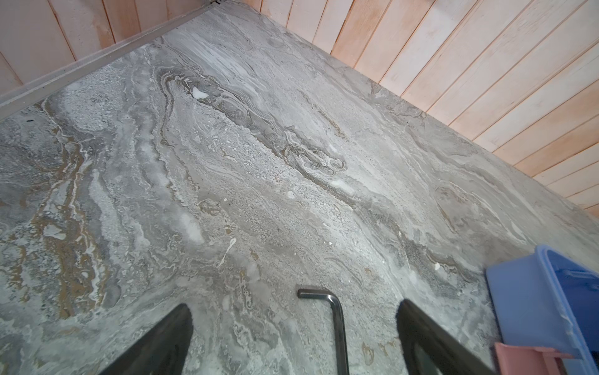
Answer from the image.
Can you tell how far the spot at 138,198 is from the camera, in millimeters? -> about 198 mm
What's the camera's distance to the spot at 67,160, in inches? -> about 7.6 in
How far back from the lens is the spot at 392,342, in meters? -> about 0.212 m
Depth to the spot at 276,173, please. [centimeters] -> about 26.6 cm
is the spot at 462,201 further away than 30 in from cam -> no
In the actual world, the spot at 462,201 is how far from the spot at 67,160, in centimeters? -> about 54.7 cm
